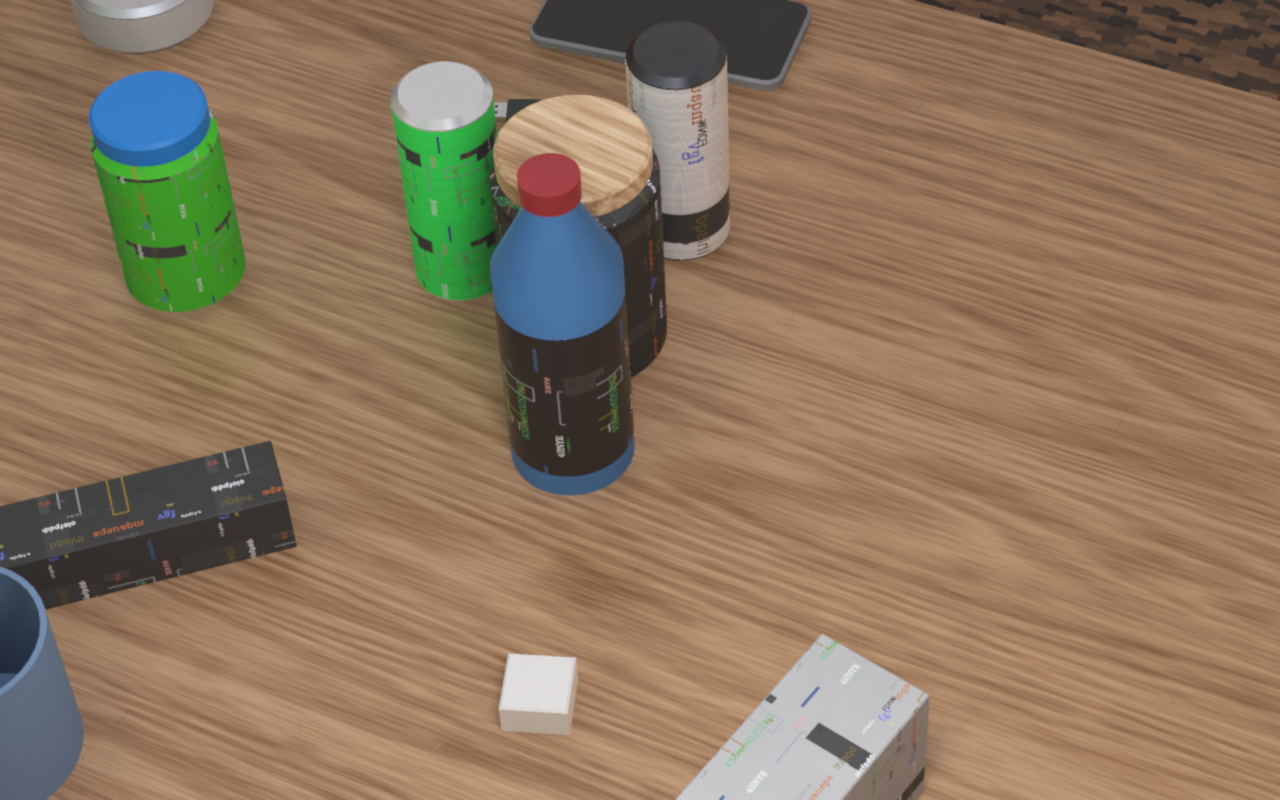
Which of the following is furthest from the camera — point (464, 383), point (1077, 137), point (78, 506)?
point (1077, 137)

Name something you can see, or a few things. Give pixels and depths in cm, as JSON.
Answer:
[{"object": "bottle", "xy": [562, 335], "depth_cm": 129.3}, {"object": "can", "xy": [447, 176], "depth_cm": 140.2}]

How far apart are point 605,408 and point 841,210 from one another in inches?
9.54

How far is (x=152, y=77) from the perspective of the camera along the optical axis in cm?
142.2

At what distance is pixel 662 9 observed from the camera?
162.4cm

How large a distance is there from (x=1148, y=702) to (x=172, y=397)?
0.54 m

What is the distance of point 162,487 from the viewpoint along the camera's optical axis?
1.34 meters

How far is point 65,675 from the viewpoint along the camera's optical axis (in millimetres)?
1264

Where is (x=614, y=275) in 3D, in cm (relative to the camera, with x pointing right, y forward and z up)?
(-1.2, 129.1, 6.0)

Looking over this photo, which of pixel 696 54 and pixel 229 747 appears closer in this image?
pixel 229 747

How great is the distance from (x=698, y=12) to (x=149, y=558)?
0.51m

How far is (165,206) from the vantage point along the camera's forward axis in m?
1.41

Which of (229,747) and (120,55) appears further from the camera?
(120,55)

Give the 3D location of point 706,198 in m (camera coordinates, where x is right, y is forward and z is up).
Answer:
(0.036, 1.457, 0.109)

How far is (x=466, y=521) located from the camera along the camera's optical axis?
1.37 metres

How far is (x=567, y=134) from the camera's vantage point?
1.36m

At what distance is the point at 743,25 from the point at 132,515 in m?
0.51

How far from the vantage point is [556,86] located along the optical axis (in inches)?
62.72
